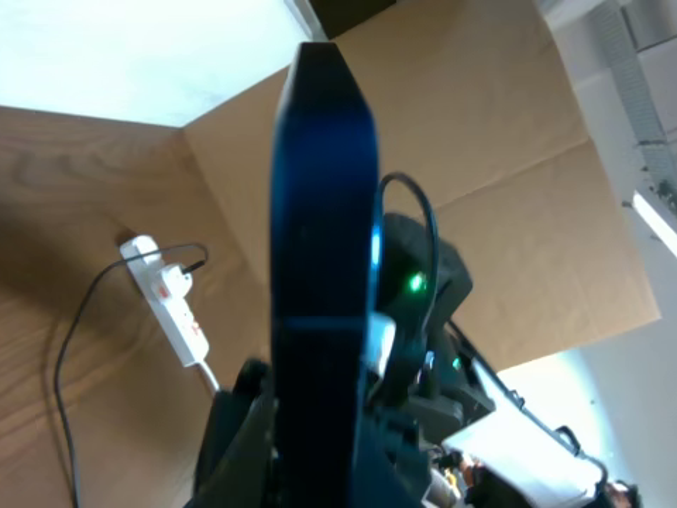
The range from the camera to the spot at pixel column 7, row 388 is forty centimetres.
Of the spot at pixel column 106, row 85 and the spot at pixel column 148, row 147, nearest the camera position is the spot at pixel column 106, row 85.
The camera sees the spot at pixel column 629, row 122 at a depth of three hundred thirty centimetres.
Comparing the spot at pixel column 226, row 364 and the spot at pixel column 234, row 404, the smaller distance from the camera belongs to the spot at pixel column 234, row 404.
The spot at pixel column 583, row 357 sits three hundred sixty-six centimetres from the camera.
